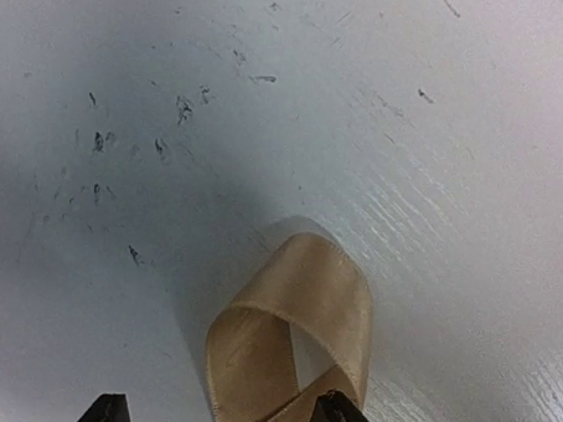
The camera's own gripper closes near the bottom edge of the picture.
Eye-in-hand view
How far in front of the tool tip does the tan ribbon located at (309, 288) sit along the gripper's pointing direction, ignoring sideways offset? A rough figure will do. Roughly 0.02m.
How far laterally do the gripper fingers have to travel to be aligned with the tan ribbon located at (309, 288)? A rough figure will do. Probably 0.02m right.
